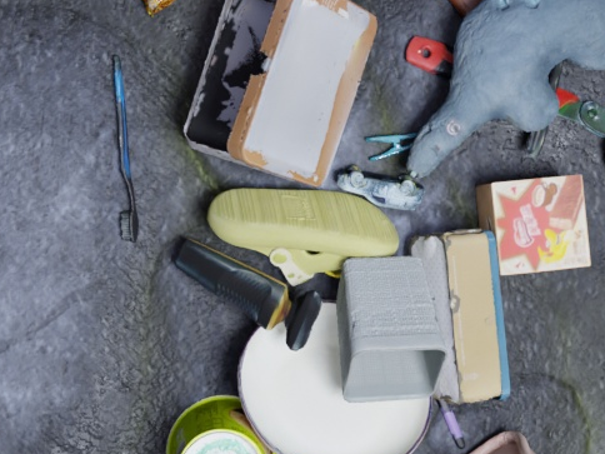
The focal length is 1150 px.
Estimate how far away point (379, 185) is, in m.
1.144
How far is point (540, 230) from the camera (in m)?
1.121
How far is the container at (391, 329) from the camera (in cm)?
109.3
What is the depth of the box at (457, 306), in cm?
113.7
